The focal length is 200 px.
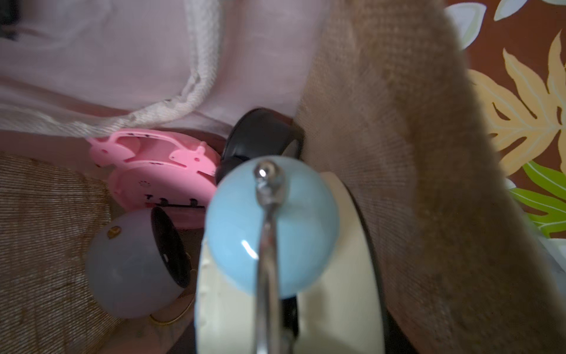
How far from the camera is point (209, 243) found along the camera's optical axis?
6.4cm

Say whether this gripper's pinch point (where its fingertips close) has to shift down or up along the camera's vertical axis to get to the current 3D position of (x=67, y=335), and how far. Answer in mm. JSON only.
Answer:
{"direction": "down", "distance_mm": 62}

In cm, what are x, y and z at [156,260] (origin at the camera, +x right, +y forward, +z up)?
(-10.3, 16.2, -6.4)

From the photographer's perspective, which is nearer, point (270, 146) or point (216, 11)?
point (216, 11)

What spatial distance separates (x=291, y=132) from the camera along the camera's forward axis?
0.596ft

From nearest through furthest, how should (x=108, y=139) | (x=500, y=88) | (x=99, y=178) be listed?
(x=108, y=139) < (x=99, y=178) < (x=500, y=88)

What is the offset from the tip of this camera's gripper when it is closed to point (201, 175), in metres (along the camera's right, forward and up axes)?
(-0.070, 0.077, 0.051)

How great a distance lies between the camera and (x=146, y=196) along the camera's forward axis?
194 millimetres

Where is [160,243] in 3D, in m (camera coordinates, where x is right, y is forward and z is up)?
(-0.105, 0.172, -0.054)

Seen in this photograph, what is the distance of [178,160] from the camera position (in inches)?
6.32

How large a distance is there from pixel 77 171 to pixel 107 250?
0.300 ft

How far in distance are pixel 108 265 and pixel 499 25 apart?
0.502 m

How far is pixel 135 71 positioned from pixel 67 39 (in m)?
0.028

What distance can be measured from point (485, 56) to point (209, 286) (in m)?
0.437

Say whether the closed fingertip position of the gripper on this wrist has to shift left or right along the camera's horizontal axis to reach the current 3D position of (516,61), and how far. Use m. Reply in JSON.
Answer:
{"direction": "right", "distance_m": 0.316}

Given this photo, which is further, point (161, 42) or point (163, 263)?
point (163, 263)

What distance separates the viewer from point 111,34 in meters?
0.089

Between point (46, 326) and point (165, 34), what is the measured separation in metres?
0.204

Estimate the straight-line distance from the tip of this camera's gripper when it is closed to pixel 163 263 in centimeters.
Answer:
12.1

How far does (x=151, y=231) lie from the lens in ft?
0.547

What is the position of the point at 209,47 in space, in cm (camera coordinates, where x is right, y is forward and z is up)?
(-3.4, 9.2, 5.6)

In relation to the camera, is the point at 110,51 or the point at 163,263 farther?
the point at 163,263

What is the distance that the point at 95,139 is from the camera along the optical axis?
139 mm

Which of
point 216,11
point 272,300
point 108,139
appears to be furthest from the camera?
point 108,139

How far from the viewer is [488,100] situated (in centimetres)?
31.5

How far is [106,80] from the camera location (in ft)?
0.363

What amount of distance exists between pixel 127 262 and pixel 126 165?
0.237ft
